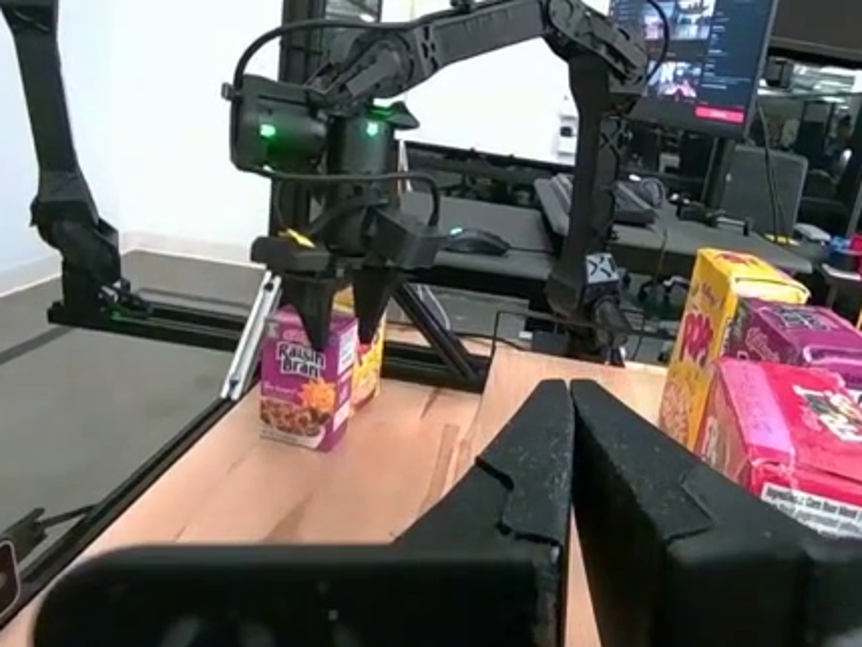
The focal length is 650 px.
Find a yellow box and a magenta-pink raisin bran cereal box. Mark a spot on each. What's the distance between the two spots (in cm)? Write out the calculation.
Yellow box: at (734, 276), depth ≈ 34.0 cm
Magenta-pink raisin bran cereal box: at (306, 376), depth ≈ 59.0 cm
Difference across the image ≈ 31.5 cm
Depth difference = 59.0 - 34.0 = 25.0 cm
Distance = √(difference across the image² + depth difference²) = √(31.5² + 25.0²) = 40.2 cm
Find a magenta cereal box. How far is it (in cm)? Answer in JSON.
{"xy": [778, 332], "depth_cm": 25.3}
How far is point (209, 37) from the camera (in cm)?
329.6
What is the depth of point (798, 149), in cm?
360.9
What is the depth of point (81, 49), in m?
3.05
